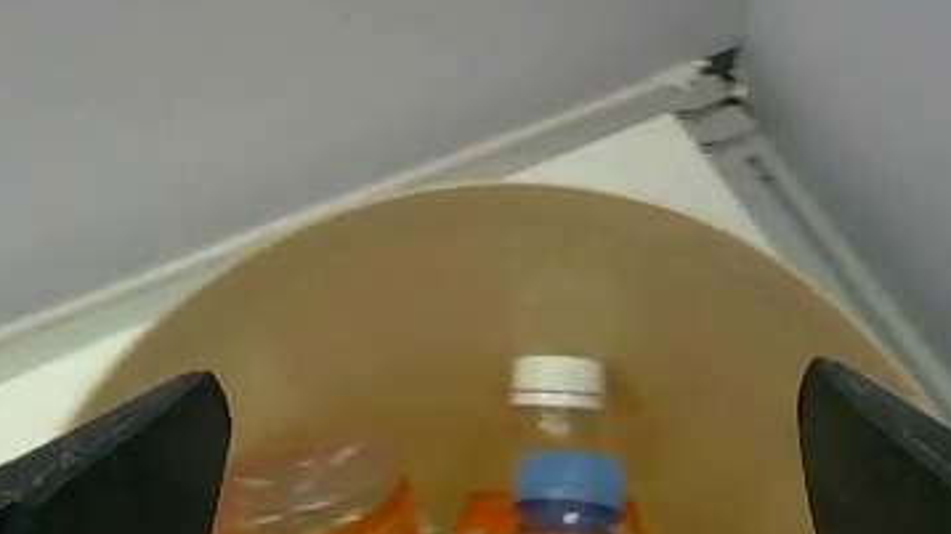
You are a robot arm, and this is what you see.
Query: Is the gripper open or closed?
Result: The gripper is open.
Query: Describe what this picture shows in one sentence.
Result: Two dark gripper fingers reach over a round, tan surface holding a clear white-capped bottle, a blue-capped item and some orange objects, with grey walls and metal rails behind.
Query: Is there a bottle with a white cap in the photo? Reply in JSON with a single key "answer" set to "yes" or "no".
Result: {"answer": "yes"}
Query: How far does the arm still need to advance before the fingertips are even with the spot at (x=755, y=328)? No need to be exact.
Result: approximately 88 millimetres
